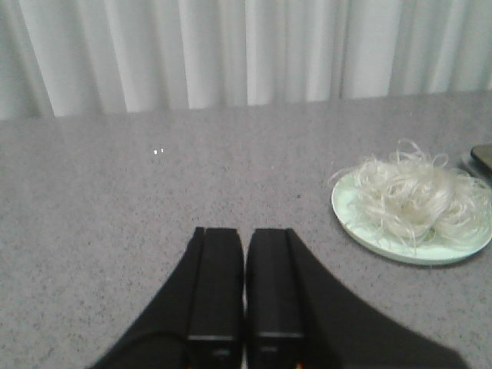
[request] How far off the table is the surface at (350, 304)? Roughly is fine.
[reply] 0.25 metres.
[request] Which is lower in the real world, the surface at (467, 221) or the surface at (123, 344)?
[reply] The surface at (467, 221).
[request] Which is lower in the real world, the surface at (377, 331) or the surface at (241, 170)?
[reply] The surface at (241, 170).
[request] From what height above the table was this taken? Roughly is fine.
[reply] 0.32 metres.
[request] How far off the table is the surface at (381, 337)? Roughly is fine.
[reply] 0.26 metres.
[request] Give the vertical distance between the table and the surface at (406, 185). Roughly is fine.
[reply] 0.07 metres.
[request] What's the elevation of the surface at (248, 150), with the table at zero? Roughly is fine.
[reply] 0.00 metres.
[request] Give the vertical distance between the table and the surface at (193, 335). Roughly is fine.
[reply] 0.25 metres.
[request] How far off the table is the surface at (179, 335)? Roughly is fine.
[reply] 0.26 metres.
